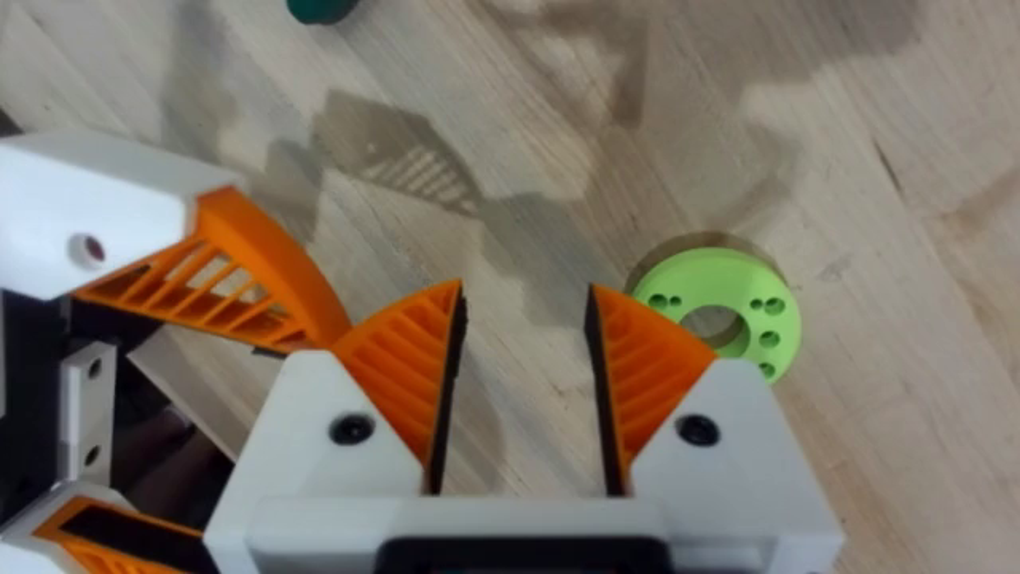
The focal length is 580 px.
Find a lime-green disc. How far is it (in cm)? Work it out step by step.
Location: (713, 276)
Edge pixels: (668, 258), (797, 346)
Size in the image = sqrt((797 - 668)^2 + (346 - 258)^2) = 156 px
Physical size ≈ 8.2 cm
Depth = focal length * physical size / size in the image = 580 * 8.2 / 156 = 30.5 cm
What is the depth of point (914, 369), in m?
0.320
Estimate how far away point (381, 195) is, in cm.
32.8
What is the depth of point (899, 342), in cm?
31.5
